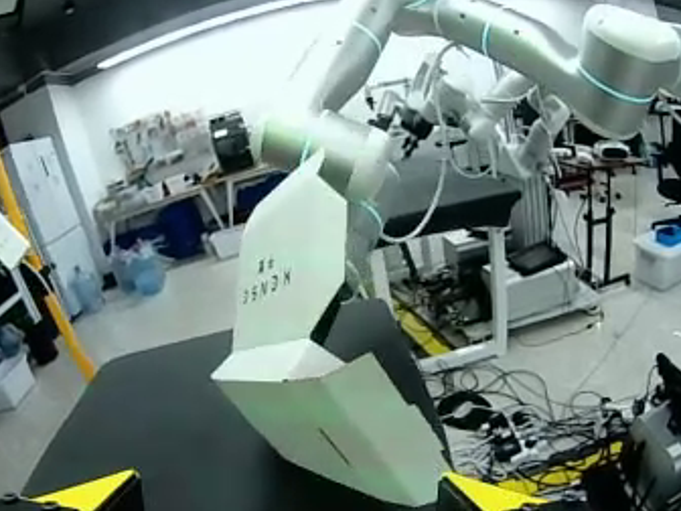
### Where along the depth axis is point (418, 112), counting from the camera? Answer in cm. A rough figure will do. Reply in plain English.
168 centimeters, roughly.

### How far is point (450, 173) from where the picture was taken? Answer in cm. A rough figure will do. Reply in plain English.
Looks like 194 centimeters.

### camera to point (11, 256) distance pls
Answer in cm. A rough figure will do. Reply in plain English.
Maybe 90 centimeters.

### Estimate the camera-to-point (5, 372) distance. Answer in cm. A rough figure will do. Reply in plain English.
It's roughly 235 centimeters from the lens.

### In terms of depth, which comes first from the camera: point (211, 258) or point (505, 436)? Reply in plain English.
It's point (505, 436).

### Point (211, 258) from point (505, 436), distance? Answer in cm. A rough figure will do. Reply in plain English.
Roughly 372 centimeters.

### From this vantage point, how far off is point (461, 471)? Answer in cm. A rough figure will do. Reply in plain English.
I'd estimate 124 centimeters.

